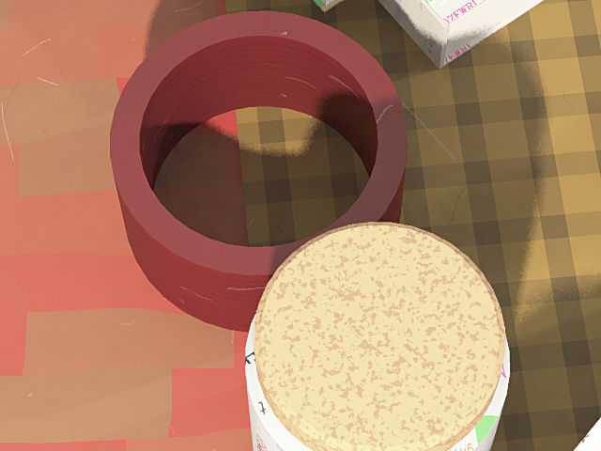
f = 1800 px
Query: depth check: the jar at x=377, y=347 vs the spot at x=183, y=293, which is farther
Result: The spot at x=183, y=293
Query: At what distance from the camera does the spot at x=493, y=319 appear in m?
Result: 0.487 m
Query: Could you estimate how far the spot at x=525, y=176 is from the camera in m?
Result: 0.621 m
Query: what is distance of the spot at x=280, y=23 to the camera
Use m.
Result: 0.592 m
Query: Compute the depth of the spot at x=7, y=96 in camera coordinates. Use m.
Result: 0.639 m
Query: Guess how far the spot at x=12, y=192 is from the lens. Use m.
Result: 0.623 m
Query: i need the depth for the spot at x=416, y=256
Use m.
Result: 0.495 m
